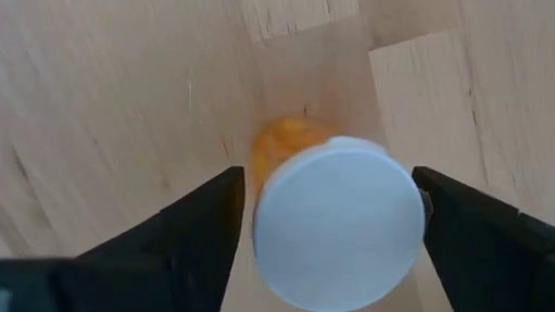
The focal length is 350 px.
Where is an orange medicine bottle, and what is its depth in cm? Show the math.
Location: (336, 220)
Opposite edges: (274, 291), (400, 165)
Size in the image = √((400 - 274)² + (291 - 165)²) = 178 px
Real size ≈ 4.2 cm
Depth = focal length · real size / size in the image = 350 · 4.2 / 178 = 8.3 cm
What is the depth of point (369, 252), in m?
0.085
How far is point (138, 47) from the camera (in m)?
0.131
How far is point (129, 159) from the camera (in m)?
0.137
